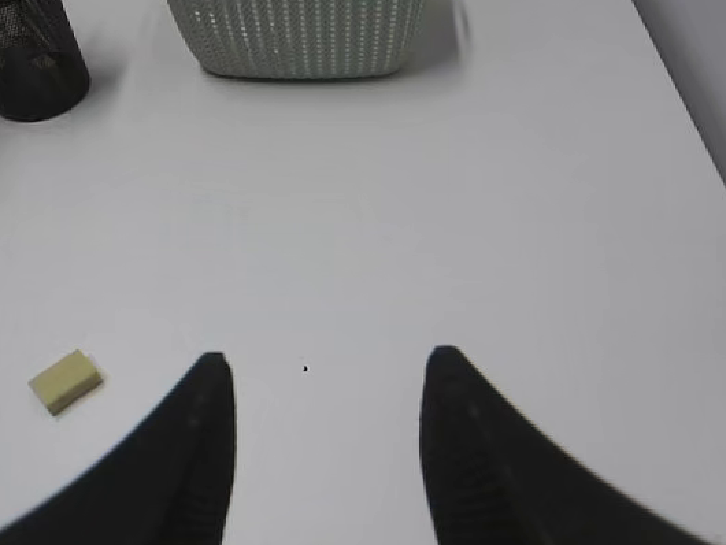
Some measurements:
distance the point at (339,437) and the eraser at (66,381)
(Unit: centimetres)
roughly 14.3 centimetres
Which is closer to where the photo was taken from, the eraser at (66,381) or the basket at (292,17)?
the eraser
So how far away from us is the pen holder at (13,41) in this picture? (Unit: centimetres)
roughly 43.3 centimetres
Can you tell if the point at (311,0) is more than 33 centimetres away from the camera?
yes
Is it the case that the point at (704,204) lies farther from the camera than the point at (339,437)?
yes
So how far is the basket at (292,17) from the pen holder at (13,41)? (Unit: centimetres)
roughly 18.3 centimetres
What's the z-distance of the point at (578,318) from the camera? (Unit: centimetres)
roughly 37.4 centimetres
How much distance separates the camera from the point at (704,384)? (Unit: centimetres)
roughly 35.1 centimetres
